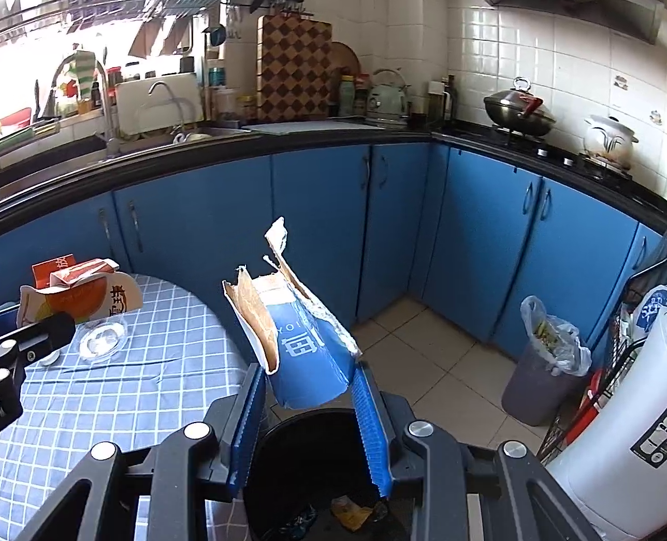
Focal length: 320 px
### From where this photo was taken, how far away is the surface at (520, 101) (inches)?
~37.9 in

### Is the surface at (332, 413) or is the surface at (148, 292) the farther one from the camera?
The surface at (148, 292)

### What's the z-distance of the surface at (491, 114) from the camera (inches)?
~43.8 in

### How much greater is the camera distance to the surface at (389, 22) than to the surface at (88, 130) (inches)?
~20.6 in

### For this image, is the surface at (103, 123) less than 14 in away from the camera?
No

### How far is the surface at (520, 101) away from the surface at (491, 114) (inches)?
~6.4 in

